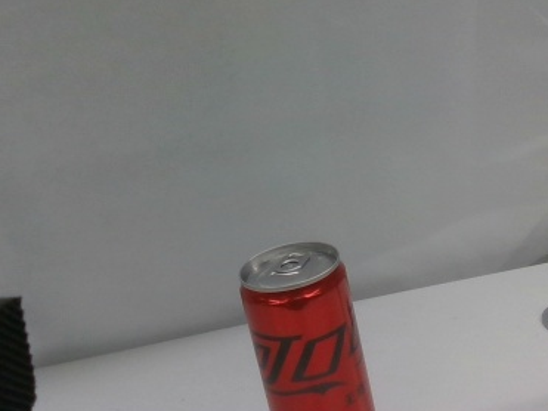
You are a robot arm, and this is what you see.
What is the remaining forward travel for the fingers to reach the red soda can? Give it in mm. 160
